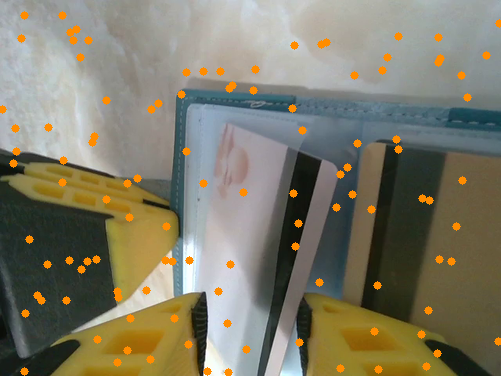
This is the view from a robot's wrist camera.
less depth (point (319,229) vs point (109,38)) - Point (319,229)
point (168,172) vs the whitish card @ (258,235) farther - Point (168,172)
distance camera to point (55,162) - 13.9 cm
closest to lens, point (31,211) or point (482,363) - Point (482,363)
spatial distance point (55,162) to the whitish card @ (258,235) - 10.3 cm
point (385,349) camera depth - 6.8 cm
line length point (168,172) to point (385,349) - 12.2 cm
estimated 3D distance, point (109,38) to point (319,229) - 16.4 cm
